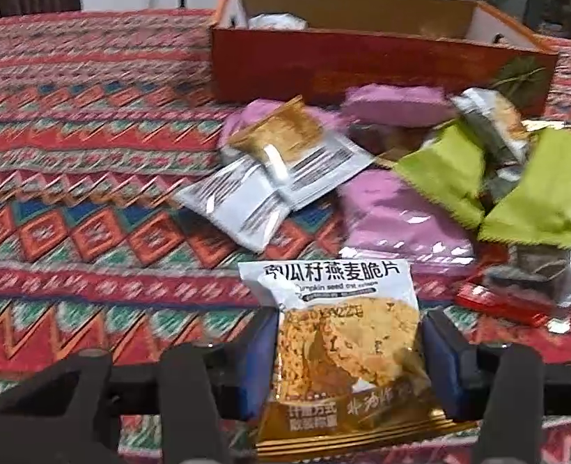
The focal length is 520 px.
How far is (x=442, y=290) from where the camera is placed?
0.262 meters

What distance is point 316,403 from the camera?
0.428 ft

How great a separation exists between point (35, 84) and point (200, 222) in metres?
0.307

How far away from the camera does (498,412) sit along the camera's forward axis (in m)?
0.075

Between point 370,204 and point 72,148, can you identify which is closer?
point 370,204

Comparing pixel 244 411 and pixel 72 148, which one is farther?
pixel 72 148

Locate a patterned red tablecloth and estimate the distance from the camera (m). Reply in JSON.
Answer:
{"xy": [10, 182], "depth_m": 0.326}

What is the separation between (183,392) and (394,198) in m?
0.232

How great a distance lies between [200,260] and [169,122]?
6.82 inches

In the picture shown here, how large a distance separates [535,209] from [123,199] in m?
0.242

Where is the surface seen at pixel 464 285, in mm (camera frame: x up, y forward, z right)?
(-28, 255, 91)

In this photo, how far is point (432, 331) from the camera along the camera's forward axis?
129mm

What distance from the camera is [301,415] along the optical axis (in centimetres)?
13.0

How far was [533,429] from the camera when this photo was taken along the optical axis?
0.068 m

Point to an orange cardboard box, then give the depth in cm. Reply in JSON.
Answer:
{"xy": [379, 64], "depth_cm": 42.4}

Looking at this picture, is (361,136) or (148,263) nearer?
(148,263)

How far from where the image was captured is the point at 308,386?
0.435 feet

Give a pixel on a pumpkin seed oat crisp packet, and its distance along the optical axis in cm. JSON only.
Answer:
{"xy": [341, 329], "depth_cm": 14.0}

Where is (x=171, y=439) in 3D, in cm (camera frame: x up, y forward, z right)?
(-3.0, 7.1, -1.7)

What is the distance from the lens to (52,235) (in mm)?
286
